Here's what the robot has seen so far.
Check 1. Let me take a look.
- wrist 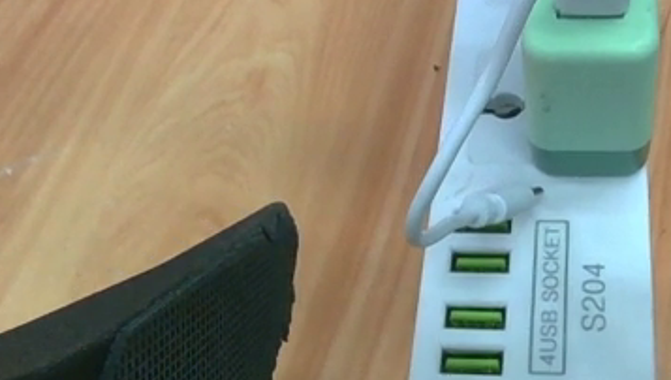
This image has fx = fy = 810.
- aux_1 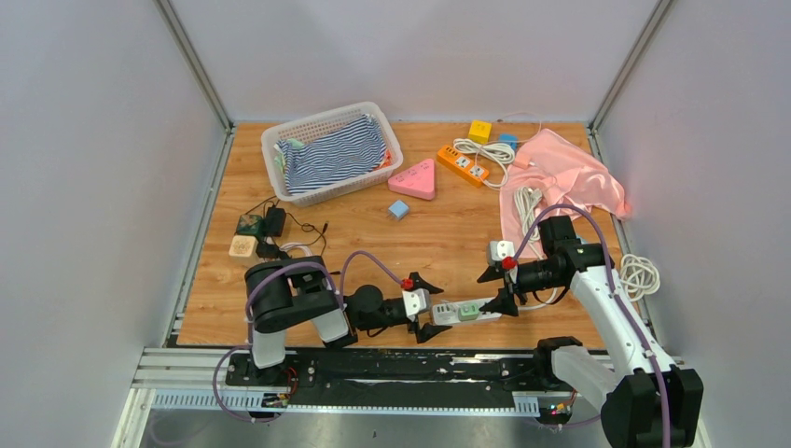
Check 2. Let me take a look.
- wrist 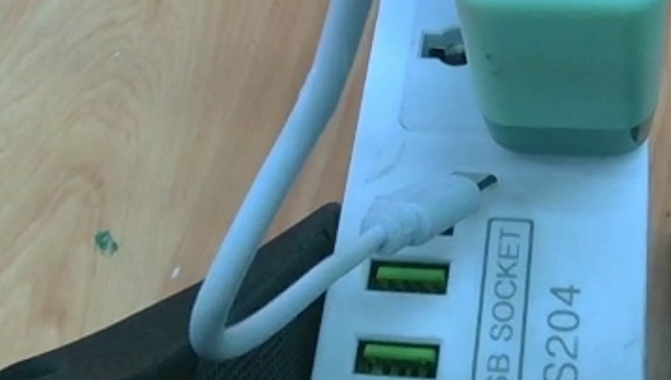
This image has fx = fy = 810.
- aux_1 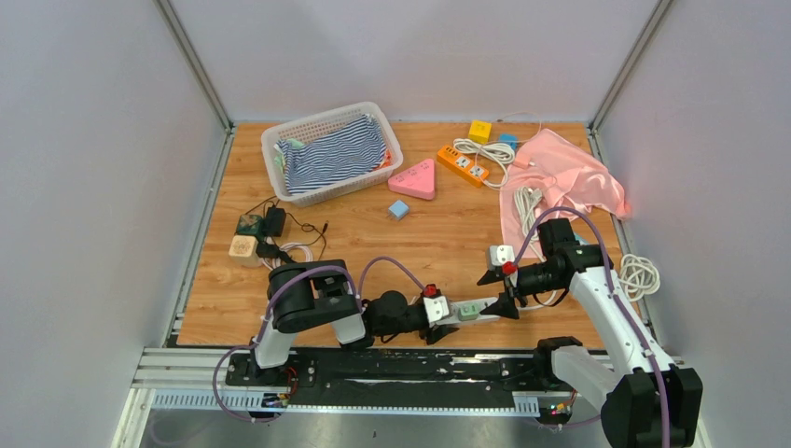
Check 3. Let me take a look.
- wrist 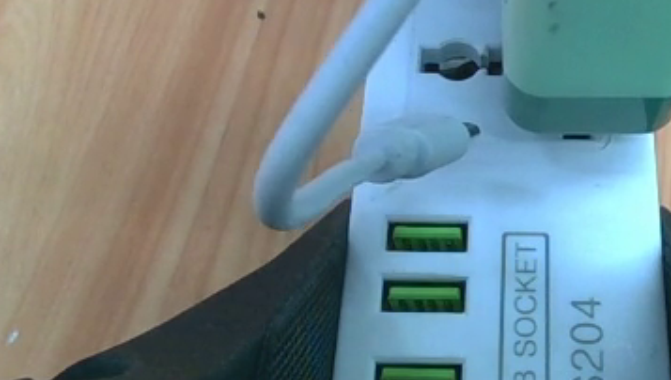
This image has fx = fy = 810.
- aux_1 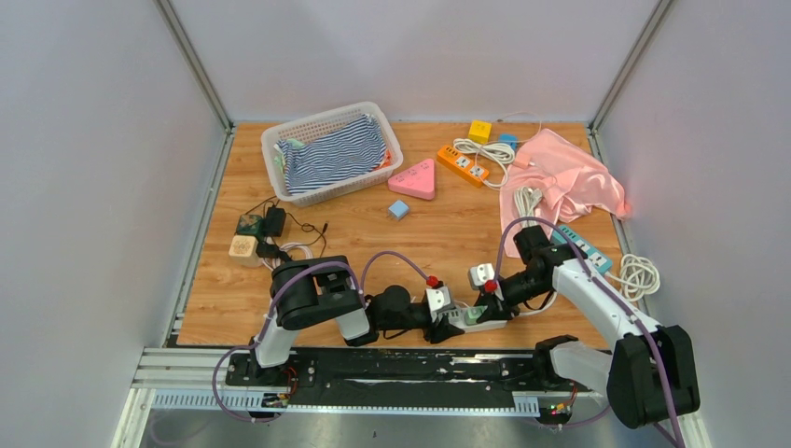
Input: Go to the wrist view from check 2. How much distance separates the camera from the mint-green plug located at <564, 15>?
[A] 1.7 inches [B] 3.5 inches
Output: B
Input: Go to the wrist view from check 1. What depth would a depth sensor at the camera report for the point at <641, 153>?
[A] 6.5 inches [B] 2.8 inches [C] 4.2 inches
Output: A
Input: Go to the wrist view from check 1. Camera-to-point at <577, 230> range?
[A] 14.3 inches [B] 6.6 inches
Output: B
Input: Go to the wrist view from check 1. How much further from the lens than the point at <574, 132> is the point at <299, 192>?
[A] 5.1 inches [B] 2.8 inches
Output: B
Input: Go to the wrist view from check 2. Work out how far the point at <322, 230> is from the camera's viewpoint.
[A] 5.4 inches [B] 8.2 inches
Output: A
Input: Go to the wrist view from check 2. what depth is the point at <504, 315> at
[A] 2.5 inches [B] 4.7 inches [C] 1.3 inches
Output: B
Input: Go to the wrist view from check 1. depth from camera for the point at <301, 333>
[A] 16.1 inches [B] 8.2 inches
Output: B
